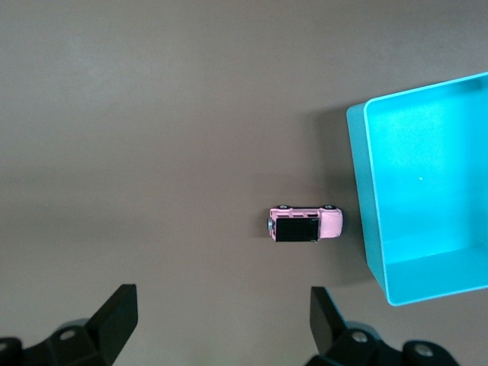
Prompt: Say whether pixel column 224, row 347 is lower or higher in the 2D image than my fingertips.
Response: Lower.

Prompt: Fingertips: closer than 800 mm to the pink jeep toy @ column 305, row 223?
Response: Yes.

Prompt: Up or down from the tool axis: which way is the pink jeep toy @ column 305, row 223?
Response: Down.

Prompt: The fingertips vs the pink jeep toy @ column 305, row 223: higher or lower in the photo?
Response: Lower.

